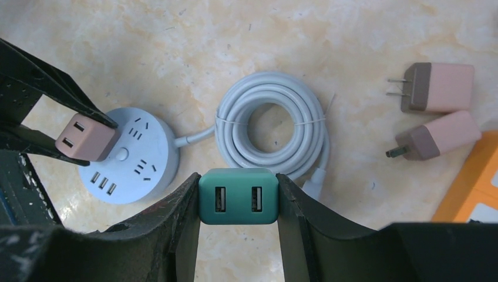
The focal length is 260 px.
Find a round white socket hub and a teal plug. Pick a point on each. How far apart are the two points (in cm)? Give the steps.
Round white socket hub: at (134, 174), depth ~ 27.0 cm
Teal plug: at (237, 190), depth ~ 12.3 cm
Offset across the image ~ 11.8 cm
Depth offset = 27.0 - 12.3 = 14.7 cm
Straight-line distance = sqrt(offset across the image**2 + depth offset**2) = sqrt(11.8**2 + 14.7**2) = 18.9 cm
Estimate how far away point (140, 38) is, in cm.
32.3
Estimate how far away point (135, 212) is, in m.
0.316
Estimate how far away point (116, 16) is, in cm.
33.5
